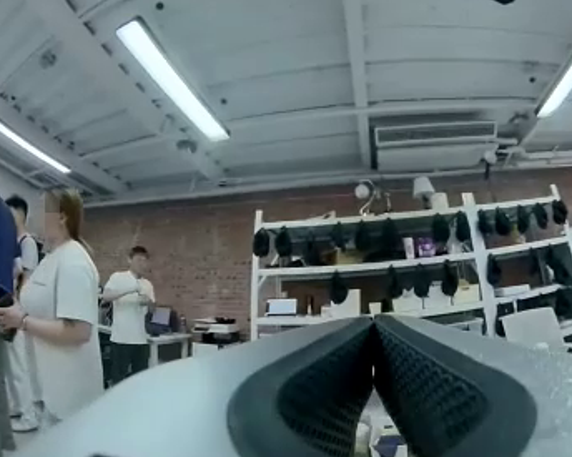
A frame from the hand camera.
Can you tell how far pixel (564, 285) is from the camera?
approximately 134.4 cm
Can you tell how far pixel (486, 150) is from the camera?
approximately 202.5 cm
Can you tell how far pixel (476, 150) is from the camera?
approximately 207.5 cm
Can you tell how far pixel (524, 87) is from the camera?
approximately 142.5 cm
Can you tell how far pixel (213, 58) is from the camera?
approximately 183.4 cm
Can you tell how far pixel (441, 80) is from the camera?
approximately 167.2 cm
